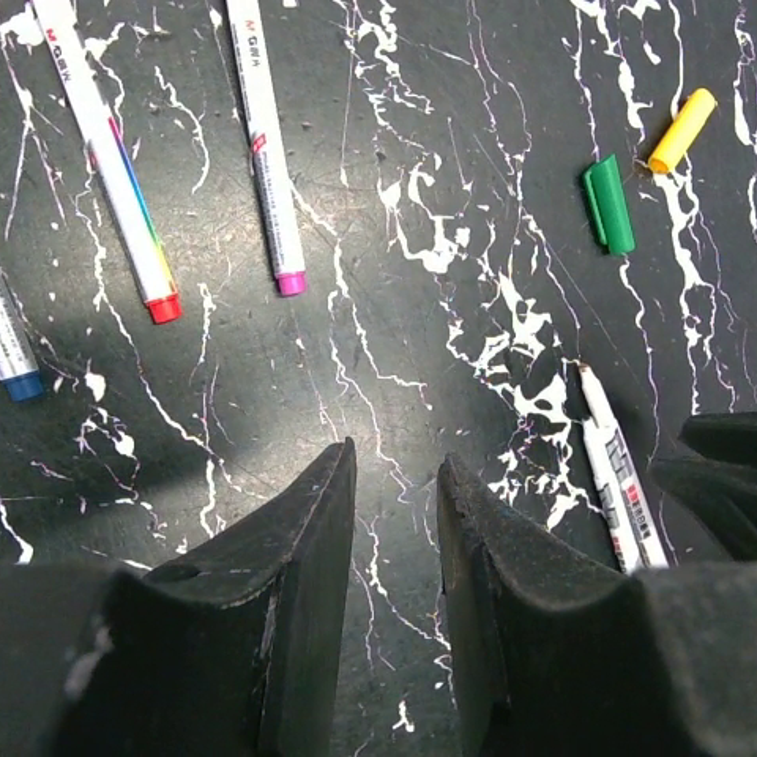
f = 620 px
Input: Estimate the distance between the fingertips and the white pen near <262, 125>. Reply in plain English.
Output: The distance from the fingertips to the white pen near <262, 125> is 12.5 cm.
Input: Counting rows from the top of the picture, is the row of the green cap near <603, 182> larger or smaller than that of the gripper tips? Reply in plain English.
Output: The row number is smaller for the green cap near <603, 182>.
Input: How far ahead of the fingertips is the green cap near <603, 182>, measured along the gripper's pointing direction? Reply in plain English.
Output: Looking down the gripper's axis, the fingertips are behind the green cap near <603, 182> by 15.3 cm.
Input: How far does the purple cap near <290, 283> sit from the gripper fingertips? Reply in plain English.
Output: Measured at the fingertips, my distance to the purple cap near <290, 283> is 9.1 cm.
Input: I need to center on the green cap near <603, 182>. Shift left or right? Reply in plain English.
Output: To bring the tool in line with the green cap near <603, 182>, nudge it right.
